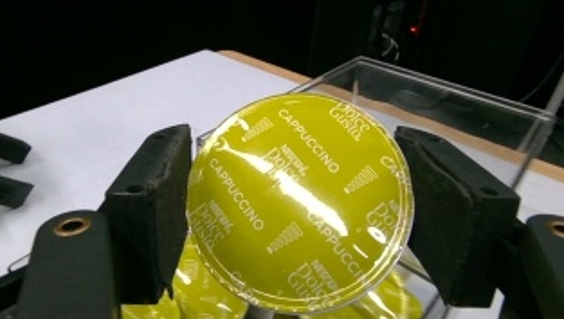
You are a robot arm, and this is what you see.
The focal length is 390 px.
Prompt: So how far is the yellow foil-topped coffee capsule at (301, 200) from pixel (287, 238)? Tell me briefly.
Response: Close to 0.8 cm.

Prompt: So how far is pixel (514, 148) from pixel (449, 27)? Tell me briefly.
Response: Close to 158.9 cm.

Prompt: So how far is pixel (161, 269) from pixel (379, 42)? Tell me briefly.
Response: Close to 187.3 cm.

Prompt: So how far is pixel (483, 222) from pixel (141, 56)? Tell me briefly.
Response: Close to 124.5 cm.

